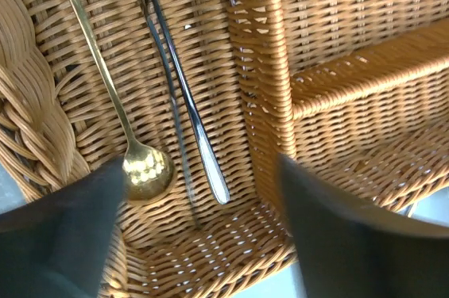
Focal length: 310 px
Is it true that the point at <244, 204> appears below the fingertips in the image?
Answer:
Yes.
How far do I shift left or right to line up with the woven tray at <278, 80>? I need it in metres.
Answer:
0.038 m right.
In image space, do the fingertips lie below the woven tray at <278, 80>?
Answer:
Yes.
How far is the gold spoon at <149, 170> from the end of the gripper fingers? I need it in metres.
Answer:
0.060 m.
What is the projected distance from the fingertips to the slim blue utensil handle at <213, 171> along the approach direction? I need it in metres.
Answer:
0.028 m.
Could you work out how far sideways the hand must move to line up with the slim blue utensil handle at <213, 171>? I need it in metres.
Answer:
0.009 m right.
